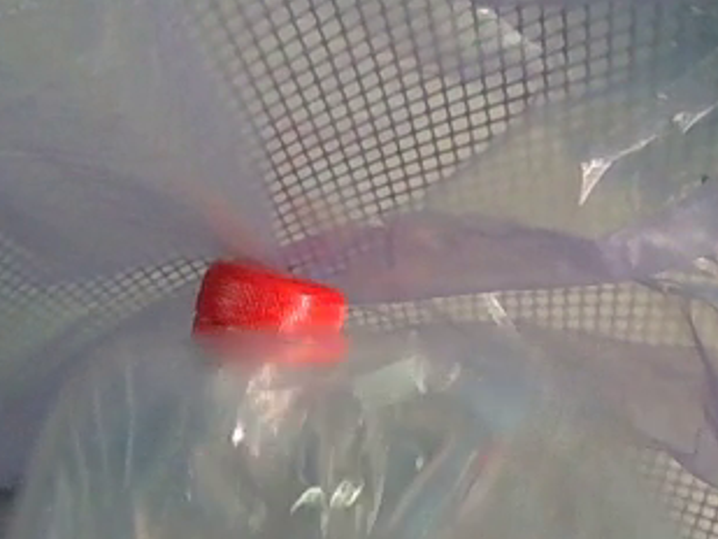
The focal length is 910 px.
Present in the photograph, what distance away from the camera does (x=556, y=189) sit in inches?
5.80

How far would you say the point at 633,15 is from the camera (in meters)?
0.129

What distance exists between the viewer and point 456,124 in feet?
0.465

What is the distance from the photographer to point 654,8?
12.8 cm

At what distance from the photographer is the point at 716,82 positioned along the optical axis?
13.3cm

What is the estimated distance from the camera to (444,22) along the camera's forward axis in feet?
0.428

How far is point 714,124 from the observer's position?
13.6 centimetres

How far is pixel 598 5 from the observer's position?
128 mm

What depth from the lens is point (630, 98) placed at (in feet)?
0.449

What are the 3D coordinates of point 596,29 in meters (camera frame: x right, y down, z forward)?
(0.033, -0.033, 0.130)
